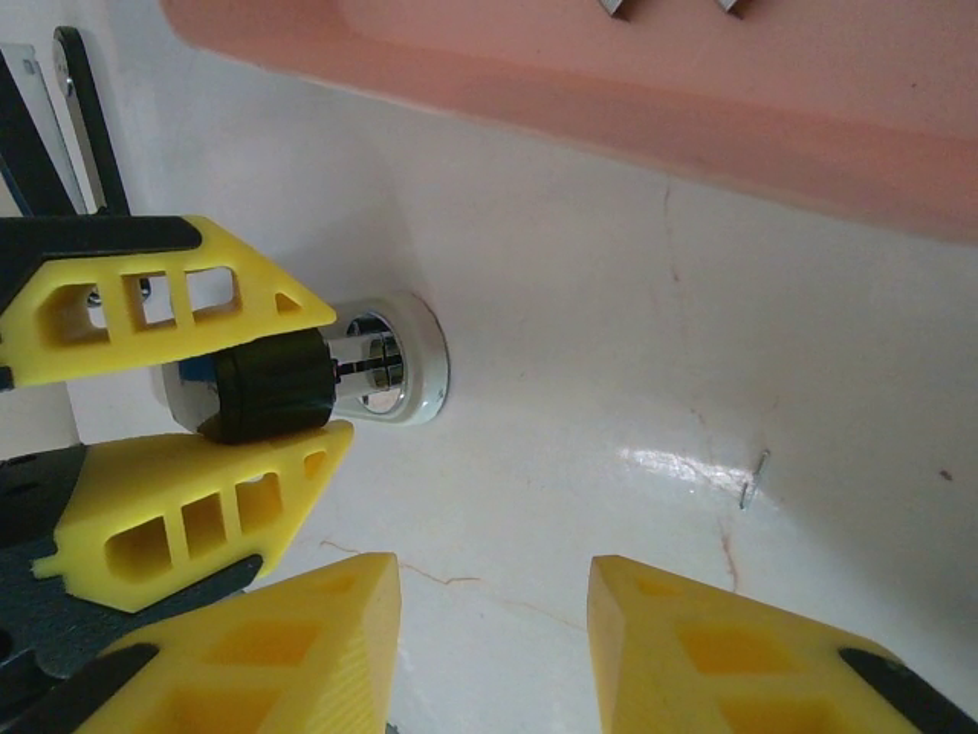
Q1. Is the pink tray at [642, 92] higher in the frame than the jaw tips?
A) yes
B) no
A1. A) yes

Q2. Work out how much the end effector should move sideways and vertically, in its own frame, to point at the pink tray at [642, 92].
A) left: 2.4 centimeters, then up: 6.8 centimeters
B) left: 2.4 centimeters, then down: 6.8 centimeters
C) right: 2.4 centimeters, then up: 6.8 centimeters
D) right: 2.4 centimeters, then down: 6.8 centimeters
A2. C) right: 2.4 centimeters, then up: 6.8 centimeters

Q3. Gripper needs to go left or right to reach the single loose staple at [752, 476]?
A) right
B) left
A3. A) right

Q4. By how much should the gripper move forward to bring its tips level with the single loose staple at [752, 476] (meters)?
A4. 0.015 meters

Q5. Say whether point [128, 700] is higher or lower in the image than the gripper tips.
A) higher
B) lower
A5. B) lower

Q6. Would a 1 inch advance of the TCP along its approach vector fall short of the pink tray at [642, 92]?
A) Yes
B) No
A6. A) Yes

